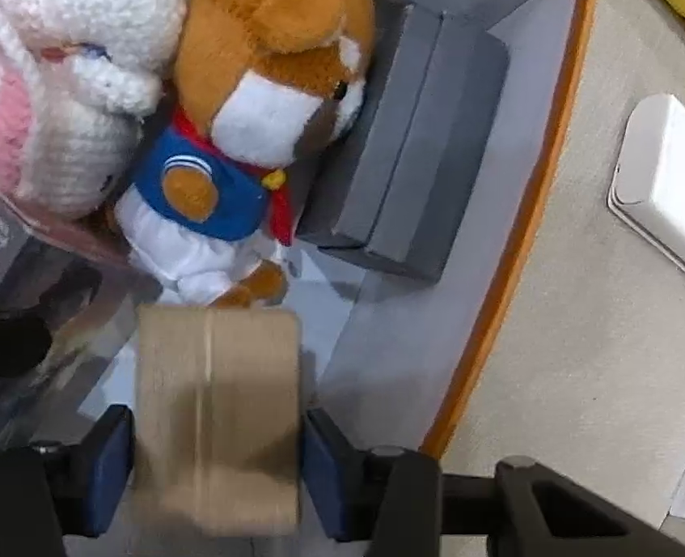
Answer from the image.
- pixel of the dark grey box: (424,155)
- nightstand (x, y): No nightstand visible.
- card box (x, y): (3,259)
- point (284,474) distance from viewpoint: 0.122 meters.
